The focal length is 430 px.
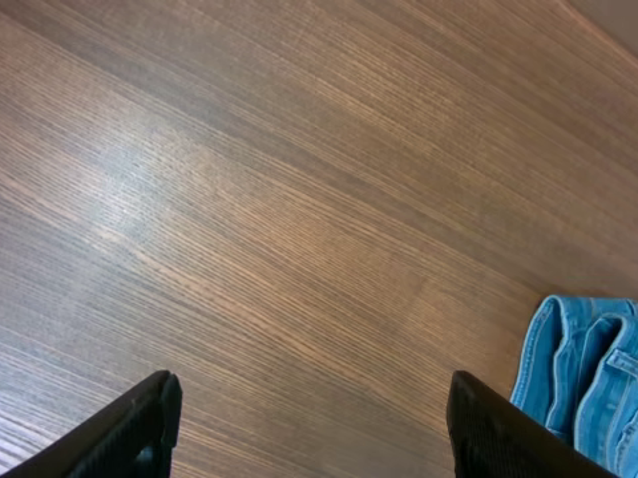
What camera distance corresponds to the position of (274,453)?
31.0 cm

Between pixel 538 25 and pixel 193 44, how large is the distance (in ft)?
0.952

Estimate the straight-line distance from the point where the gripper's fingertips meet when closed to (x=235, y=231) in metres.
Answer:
0.227

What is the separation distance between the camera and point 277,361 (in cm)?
31.3

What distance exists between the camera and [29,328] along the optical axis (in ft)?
0.919

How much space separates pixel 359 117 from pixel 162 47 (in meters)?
0.152

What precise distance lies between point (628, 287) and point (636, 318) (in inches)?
1.06

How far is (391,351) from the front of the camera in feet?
1.087

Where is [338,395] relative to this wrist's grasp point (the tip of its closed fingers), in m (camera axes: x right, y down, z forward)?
(0.016, 0.083, 0.226)

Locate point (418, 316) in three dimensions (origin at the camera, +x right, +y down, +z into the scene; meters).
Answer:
(0.077, 0.061, 0.337)

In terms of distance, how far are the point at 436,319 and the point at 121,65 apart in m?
0.298

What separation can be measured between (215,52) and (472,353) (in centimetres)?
30.4

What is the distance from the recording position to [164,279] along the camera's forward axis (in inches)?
11.78

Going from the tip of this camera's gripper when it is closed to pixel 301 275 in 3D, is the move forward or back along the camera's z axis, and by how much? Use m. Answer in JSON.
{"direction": "forward", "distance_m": 0.224}

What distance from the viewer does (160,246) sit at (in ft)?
0.982

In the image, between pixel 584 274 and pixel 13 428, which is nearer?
pixel 13 428

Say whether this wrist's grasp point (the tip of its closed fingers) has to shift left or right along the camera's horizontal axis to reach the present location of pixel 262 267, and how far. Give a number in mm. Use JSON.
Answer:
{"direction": "left", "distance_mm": 40}

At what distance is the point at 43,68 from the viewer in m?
0.288

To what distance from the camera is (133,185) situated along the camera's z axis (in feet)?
0.975

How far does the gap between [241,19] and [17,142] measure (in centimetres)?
17.7

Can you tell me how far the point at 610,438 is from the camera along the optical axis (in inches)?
14.31

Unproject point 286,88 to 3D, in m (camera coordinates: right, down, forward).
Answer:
(-0.025, -0.113, 0.322)

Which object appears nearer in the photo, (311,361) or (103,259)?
(103,259)

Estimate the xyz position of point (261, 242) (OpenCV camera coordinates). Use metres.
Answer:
(-0.042, 0.002, 0.314)
